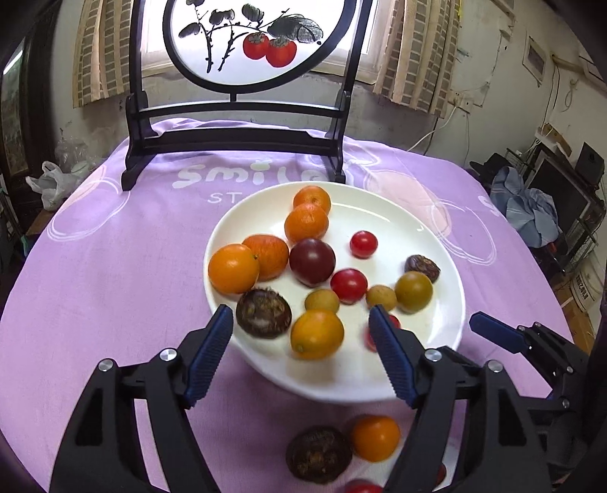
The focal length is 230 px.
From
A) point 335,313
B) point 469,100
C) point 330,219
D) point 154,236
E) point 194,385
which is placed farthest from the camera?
point 469,100

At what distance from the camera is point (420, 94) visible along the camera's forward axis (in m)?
0.646

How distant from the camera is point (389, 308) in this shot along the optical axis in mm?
188

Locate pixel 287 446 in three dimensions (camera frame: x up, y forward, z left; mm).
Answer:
(-138, 121, 9)

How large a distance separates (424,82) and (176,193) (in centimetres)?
90.0

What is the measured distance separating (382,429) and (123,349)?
20.8cm

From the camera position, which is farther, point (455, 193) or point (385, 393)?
point (455, 193)

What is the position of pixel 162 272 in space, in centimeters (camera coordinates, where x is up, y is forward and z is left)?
(-2.2, 20.0, 13.4)

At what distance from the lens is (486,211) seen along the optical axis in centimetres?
37.9

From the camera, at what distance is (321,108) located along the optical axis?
310 mm

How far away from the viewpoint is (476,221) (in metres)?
0.345

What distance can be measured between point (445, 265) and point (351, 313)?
129 mm

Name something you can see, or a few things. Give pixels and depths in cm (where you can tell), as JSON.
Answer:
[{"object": "chestnut", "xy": [319, 453]}, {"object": "dark wooden stand", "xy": [235, 140], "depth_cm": 34.0}, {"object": "white plate", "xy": [379, 376], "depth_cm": 15.7}, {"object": "yellow-orange fruit", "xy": [317, 334], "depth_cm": 14.5}, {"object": "dark plum", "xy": [312, 262], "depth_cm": 19.2}]

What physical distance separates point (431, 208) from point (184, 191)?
381 millimetres

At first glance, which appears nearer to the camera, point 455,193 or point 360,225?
point 360,225

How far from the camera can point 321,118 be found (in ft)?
2.922

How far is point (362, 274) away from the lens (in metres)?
0.197

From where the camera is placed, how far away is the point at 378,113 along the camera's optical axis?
86.8 centimetres
